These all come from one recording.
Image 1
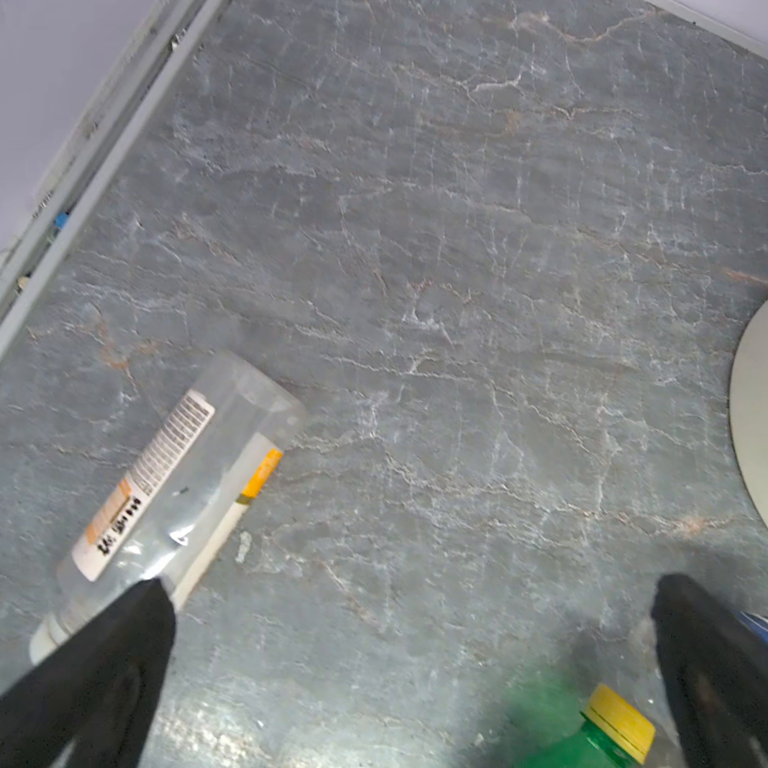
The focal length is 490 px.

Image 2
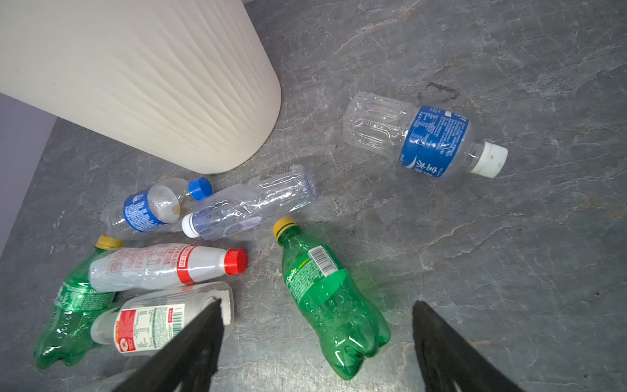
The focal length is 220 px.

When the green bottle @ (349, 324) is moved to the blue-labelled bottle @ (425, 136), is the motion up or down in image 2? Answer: up
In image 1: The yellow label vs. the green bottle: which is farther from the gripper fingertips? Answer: the green bottle
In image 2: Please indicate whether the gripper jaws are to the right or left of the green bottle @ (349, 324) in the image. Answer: left
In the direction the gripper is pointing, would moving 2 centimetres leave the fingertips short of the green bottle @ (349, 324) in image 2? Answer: yes
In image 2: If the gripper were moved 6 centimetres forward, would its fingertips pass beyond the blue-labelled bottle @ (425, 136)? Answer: no
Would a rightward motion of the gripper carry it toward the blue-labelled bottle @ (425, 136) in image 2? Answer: yes
